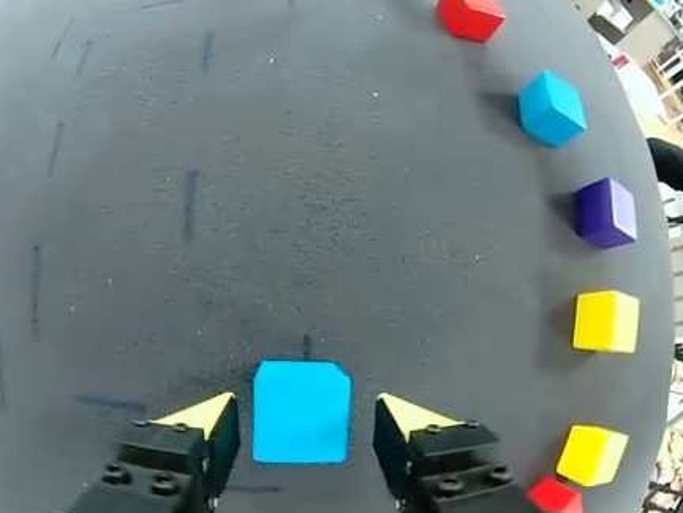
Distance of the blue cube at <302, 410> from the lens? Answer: 3.7 inches
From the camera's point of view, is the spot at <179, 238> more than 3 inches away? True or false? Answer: true
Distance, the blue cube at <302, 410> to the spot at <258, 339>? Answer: 1.6 inches
